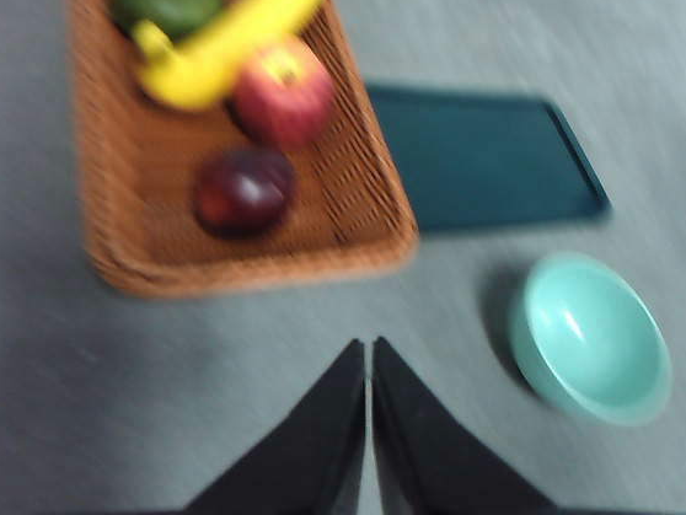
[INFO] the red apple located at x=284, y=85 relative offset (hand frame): left 5.8 centimetres, up 2.5 centimetres, forward 27.9 centimetres
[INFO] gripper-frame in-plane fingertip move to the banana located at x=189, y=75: left 11.7 centimetres, up 3.2 centimetres
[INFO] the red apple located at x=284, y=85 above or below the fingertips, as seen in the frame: above
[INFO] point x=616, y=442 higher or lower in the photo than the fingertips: lower
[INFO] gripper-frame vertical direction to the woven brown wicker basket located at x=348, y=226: down
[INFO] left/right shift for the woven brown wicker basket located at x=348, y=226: left 1.6 centimetres
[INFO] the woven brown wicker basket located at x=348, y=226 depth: 40.5 centimetres
